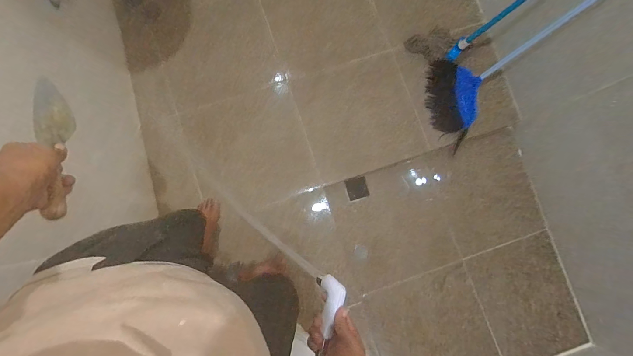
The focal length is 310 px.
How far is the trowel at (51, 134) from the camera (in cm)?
51.0
